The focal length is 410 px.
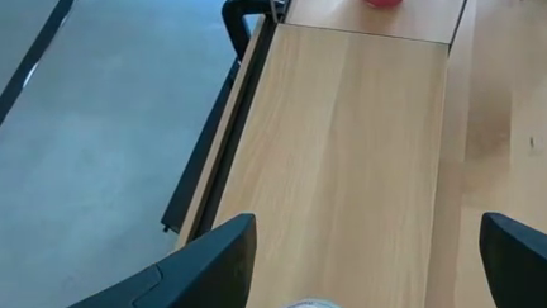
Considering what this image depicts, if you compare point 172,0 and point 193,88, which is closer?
point 193,88

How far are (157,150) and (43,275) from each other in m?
0.517

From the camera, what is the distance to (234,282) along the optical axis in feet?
0.295

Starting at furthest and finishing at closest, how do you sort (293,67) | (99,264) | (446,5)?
(99,264) > (446,5) > (293,67)

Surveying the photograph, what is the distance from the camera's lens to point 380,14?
0.526 meters

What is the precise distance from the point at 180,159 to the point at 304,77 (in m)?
1.082

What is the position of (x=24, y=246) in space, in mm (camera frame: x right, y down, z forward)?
(-793, 298, 1416)

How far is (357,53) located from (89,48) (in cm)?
157.1

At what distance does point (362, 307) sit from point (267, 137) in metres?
0.185

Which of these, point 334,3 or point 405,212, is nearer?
point 405,212

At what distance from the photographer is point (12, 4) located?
6.359ft

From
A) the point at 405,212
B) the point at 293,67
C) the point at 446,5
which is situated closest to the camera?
the point at 405,212

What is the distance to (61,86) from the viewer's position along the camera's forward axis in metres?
1.682

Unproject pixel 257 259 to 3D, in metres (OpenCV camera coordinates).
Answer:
(-0.013, 0.093, 0.366)

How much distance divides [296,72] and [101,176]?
3.966 ft

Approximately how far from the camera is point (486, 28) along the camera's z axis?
1.602 ft

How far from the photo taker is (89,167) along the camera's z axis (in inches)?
59.20

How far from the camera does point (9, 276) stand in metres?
1.380

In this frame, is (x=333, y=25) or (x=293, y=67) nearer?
(x=293, y=67)

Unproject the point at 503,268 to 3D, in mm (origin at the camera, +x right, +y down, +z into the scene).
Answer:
(51, 26, 86)

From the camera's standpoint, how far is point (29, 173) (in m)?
1.535

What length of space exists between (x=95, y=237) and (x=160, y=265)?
1.442 m

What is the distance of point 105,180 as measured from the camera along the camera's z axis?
147.4cm
